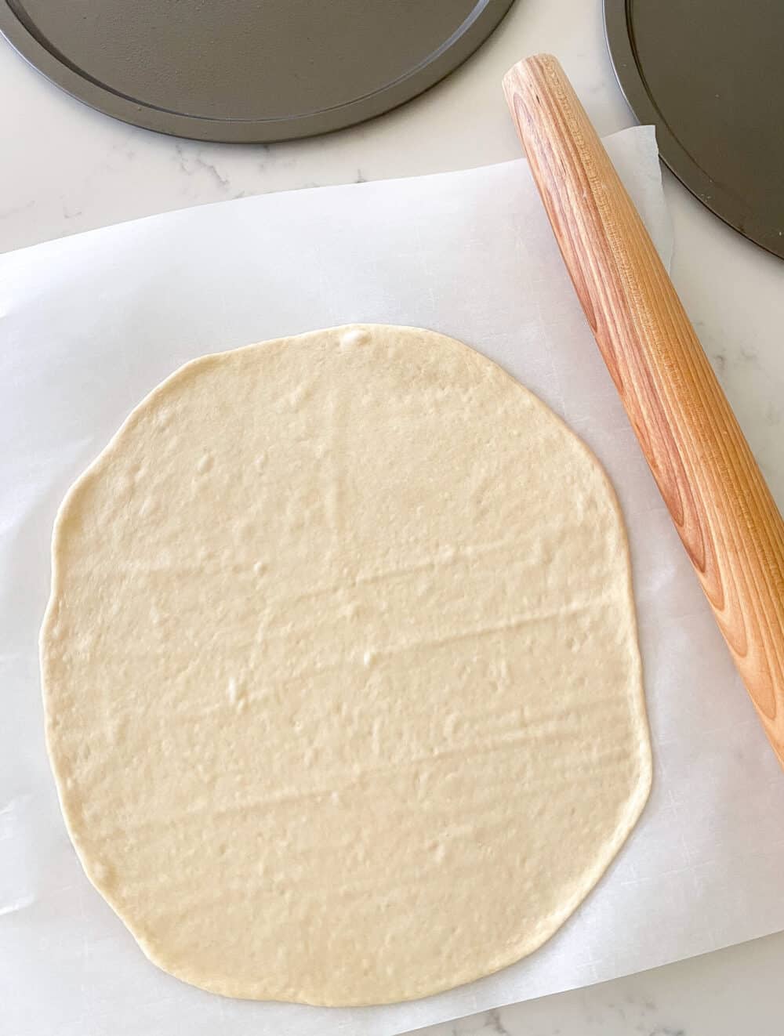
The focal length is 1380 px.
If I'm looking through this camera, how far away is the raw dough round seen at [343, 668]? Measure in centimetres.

67.1

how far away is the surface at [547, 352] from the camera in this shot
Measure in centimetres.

72.3

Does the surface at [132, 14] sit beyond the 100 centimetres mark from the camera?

No

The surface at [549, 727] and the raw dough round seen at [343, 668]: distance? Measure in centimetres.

10.4

